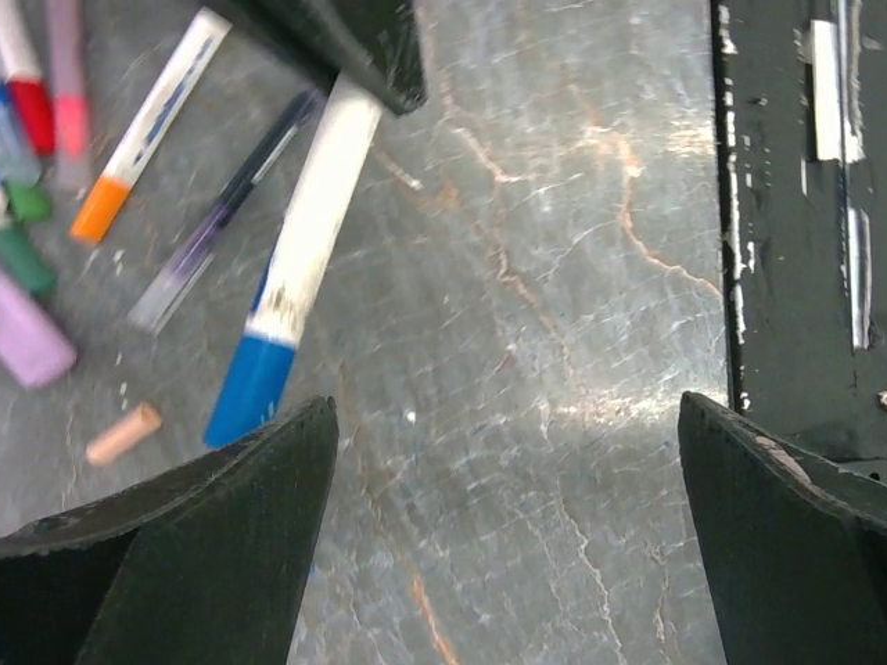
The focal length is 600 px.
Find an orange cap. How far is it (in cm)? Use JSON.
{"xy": [110, 193], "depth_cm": 26.1}
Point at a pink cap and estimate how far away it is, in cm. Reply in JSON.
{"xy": [32, 347], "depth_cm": 25.1}
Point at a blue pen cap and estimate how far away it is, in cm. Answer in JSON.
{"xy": [248, 394], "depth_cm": 15.3}
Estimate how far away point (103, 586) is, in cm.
6.4
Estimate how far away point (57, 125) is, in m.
0.26
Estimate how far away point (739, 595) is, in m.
0.11
